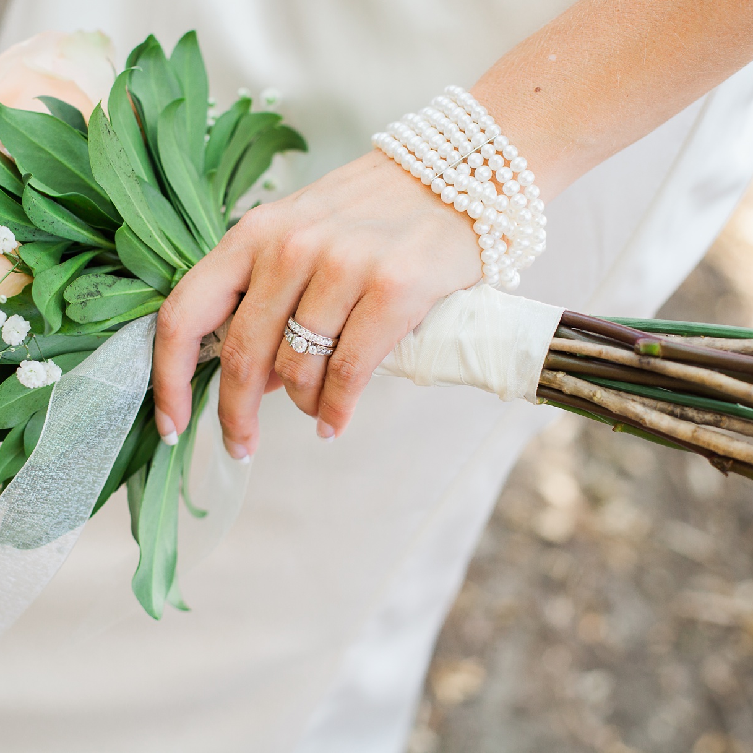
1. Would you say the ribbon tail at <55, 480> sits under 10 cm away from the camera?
no
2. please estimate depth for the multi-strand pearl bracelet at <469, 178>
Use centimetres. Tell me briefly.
The estimated depth of the multi-strand pearl bracelet at <469, 178> from the camera is 31.0 cm.
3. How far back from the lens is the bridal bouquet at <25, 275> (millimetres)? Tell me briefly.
In camera coordinates, the bridal bouquet at <25, 275> has a depth of 306 mm.
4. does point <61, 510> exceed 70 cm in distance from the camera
no
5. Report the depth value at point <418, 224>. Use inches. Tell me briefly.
In this image, the depth of point <418, 224> is roughly 12.1 in.
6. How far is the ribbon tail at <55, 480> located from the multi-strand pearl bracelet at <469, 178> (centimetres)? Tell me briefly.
From the ribbon tail at <55, 480> to the multi-strand pearl bracelet at <469, 178> it is 16.3 cm.
